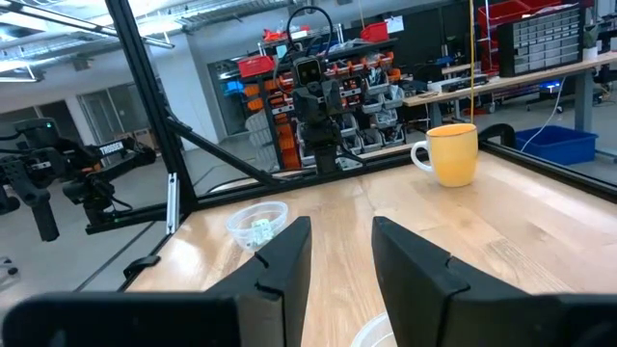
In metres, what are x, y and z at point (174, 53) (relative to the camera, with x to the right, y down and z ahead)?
(-2.203, -1.989, 5.061)

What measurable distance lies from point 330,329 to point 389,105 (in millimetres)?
1948

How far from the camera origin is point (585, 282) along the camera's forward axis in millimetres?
297

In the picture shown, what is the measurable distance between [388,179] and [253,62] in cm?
209.4

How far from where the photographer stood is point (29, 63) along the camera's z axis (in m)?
4.626

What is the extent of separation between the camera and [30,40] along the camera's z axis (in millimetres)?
4526

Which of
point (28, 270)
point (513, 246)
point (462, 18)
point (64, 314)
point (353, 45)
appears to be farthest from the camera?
point (462, 18)

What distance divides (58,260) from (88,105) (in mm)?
3086

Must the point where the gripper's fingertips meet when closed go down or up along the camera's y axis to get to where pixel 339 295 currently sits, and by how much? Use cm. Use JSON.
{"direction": "down", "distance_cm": 12.2}

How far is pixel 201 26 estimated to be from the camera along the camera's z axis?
498.1cm

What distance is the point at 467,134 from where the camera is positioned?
0.521 metres

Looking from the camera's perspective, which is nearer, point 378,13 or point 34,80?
point 378,13

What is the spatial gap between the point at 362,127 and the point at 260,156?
0.982m

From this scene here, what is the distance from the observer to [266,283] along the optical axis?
0.061 metres

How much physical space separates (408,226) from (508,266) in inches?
5.93

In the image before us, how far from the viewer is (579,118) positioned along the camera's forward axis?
2.473m

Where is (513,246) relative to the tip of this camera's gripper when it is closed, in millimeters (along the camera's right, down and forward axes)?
(236, 67, 264)

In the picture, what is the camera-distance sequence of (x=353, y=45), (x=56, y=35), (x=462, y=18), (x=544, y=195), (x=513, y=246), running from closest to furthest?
(x=513, y=246) → (x=544, y=195) → (x=353, y=45) → (x=462, y=18) → (x=56, y=35)

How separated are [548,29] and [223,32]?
14.659 feet

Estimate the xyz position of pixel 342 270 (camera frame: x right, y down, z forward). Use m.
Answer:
(0.043, 0.125, 0.408)

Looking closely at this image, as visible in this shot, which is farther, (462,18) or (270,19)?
(270,19)

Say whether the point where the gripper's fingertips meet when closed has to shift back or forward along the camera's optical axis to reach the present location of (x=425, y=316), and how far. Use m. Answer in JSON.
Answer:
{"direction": "back", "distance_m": 0.042}

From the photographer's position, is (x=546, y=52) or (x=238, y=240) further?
(x=546, y=52)

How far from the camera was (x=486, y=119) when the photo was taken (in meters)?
3.548

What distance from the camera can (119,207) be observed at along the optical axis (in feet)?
3.647

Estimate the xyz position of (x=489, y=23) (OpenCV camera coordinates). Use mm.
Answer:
(1731, -1463, 2977)

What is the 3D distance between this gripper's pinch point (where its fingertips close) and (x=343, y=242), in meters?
0.376
